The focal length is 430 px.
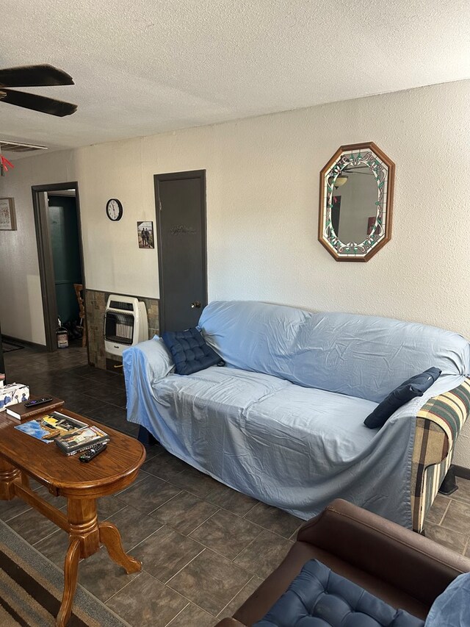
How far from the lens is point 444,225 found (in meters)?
2.73

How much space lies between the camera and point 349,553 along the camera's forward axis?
148 cm

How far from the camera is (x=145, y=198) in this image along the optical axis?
14.0 feet

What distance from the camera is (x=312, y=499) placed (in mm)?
2342

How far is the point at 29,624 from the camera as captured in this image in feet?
5.72

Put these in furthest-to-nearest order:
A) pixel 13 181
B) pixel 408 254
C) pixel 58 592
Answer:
pixel 13 181 > pixel 408 254 > pixel 58 592

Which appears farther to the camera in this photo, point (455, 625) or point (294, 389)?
point (294, 389)

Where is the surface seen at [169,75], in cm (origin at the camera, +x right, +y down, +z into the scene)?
(-38, -136, 244)

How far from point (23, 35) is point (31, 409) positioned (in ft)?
6.09

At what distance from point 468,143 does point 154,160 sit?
270 centimetres

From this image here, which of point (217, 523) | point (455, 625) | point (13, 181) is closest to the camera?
point (455, 625)

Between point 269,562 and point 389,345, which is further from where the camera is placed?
point 389,345

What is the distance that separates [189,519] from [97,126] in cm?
318

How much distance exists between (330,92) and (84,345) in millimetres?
4563

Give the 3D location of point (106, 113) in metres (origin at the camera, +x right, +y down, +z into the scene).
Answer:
(-0.97, -1.52, 3.25)

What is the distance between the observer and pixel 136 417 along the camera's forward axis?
3.16 meters

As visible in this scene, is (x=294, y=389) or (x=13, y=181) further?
(x=13, y=181)

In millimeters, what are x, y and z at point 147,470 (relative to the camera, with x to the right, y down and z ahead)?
(-592, 1069, 2914)

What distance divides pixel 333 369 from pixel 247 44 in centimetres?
195

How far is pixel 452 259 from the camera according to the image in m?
2.73

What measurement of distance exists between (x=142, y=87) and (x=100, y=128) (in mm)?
1263

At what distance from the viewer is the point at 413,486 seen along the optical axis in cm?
198

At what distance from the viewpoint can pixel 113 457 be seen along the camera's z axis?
1884 millimetres
